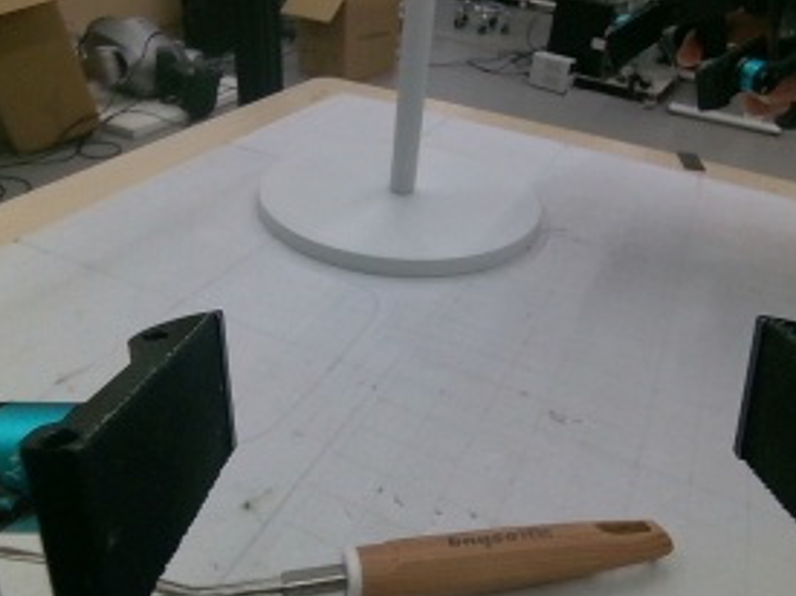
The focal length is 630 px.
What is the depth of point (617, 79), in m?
2.908
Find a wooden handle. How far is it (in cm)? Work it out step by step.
Location: (458, 565)
Opposite edges: (506, 527), (512, 585)
Apparent span = √((512 − 506)² + (585 − 527)²) = 58 px
True span ≈ 1.9 cm
Depth = focal length × true span / apparent span = 630 × 1.9 / 58 = 20.6 cm
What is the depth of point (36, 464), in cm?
6.2
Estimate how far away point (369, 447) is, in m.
0.275
